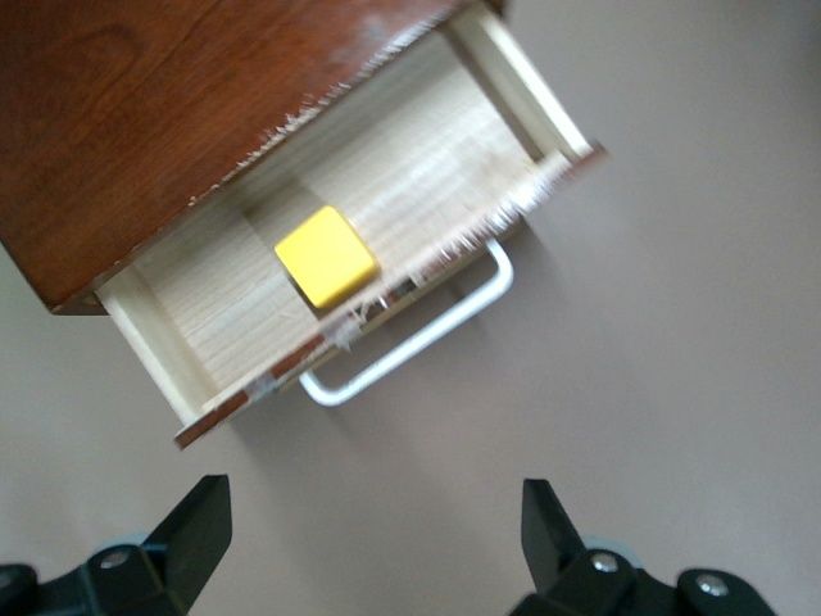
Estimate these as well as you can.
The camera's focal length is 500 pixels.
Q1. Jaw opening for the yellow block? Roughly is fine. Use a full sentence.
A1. The yellow block is roughly 5 centimeters across.

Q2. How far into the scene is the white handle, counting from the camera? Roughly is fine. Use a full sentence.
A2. Along the camera's viewing axis, the white handle is 34 centimeters out.

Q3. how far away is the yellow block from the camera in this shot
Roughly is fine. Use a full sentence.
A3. The yellow block has a depth from the camera of 32 centimeters.

